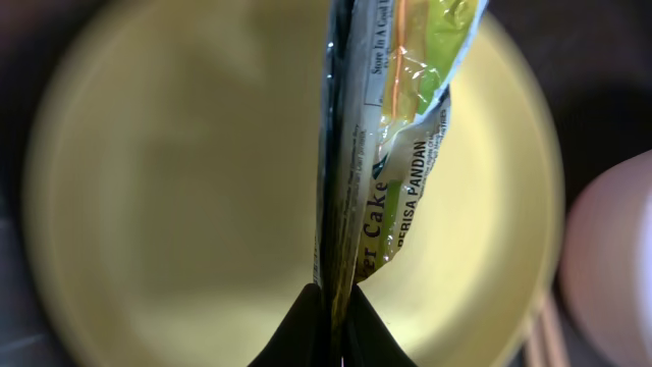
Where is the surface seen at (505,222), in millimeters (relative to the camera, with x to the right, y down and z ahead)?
(77, 17, 144)

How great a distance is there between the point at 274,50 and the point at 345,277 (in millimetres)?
112

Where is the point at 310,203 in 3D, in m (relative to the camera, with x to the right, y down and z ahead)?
(-0.008, 0.008, 0.142)

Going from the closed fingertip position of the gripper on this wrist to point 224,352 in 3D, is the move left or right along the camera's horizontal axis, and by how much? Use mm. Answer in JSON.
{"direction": "left", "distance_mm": 40}

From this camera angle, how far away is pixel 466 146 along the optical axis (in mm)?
149

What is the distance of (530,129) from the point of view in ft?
0.447

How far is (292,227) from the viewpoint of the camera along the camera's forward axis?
0.140 m

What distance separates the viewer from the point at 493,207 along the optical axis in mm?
147

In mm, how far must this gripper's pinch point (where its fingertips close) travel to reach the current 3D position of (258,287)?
50

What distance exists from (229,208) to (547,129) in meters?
0.155

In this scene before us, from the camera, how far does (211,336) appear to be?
0.430 feet

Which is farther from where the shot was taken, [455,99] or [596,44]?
[596,44]

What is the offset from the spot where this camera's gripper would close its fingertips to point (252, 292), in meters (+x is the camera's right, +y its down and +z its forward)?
(-0.030, 0.011, 0.040)

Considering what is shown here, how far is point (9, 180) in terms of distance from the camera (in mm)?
126

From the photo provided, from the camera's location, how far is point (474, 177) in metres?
0.150

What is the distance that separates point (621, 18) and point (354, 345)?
221 millimetres

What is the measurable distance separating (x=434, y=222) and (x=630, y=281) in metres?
0.067

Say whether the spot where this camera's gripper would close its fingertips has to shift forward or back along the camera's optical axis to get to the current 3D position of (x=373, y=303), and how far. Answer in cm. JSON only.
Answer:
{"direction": "forward", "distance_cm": 4.5}

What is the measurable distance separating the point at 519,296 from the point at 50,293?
18.1 centimetres

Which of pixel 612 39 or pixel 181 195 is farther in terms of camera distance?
pixel 612 39

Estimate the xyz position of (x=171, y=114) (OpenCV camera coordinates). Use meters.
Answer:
(-0.066, -0.029, 0.138)

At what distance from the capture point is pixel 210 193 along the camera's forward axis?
137mm

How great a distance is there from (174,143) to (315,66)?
0.227ft

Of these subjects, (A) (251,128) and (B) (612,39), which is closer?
(A) (251,128)

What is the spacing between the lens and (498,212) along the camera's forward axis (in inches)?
5.74
